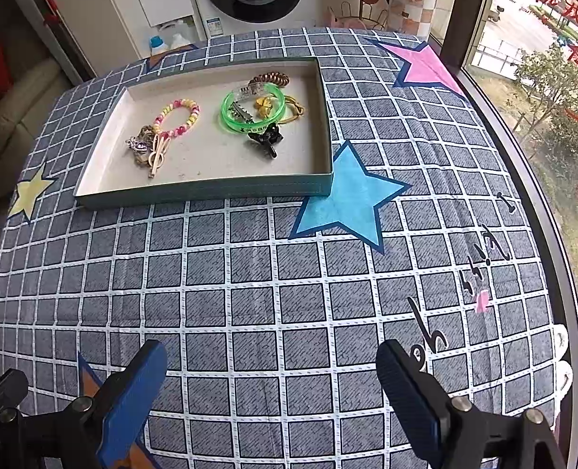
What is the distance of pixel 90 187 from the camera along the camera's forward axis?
299 mm

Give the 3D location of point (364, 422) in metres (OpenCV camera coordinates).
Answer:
(0.065, 0.151, 0.198)

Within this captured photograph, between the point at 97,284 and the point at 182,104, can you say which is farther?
the point at 182,104

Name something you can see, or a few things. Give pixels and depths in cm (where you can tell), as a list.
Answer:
- window (564, 130)
- shallow grey-green tray (206, 190): 27.6 cm
- green bangle (253, 109)
- brown coil hair tie (273, 78)

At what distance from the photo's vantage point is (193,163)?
0.311m

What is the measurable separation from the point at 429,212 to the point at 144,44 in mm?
1409

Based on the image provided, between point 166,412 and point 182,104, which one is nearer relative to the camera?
point 166,412

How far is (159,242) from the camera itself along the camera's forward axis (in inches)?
10.90

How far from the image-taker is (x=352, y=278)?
0.251 meters

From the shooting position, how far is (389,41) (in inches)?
16.66

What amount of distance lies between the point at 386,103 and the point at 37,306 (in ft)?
1.675

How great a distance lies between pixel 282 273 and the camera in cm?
25.6

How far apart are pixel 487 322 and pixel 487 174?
0.179m

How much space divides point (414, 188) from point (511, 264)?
13.6cm

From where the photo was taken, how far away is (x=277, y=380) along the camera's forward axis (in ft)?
0.714

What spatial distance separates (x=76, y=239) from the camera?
0.938 ft

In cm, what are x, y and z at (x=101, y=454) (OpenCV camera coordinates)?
(-4.9, 5.6, 4.8)

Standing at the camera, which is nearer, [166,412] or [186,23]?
[166,412]
